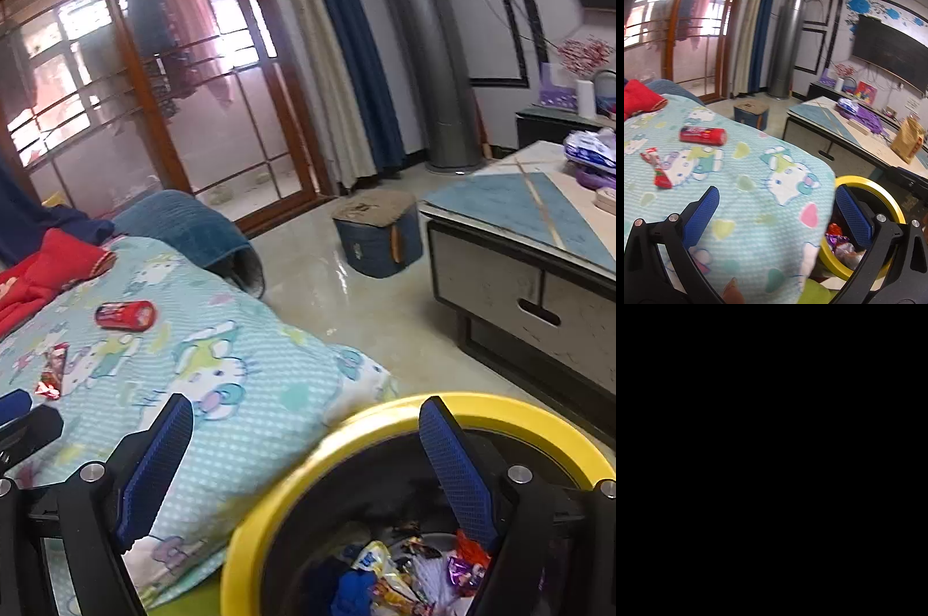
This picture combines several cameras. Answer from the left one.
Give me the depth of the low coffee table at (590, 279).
It's about 17.0 inches away.
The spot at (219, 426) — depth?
Somewhere near 8.5 inches.
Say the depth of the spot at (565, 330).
Roughly 21.2 inches.
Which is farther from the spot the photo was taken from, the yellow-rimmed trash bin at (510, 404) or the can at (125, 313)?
The can lies farther out.
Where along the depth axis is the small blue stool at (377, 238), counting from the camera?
It's roughly 47.6 inches from the lens.
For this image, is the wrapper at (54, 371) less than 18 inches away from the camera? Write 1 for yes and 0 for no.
1
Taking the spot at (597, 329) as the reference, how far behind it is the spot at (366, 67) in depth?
Estimated 46.6 inches.
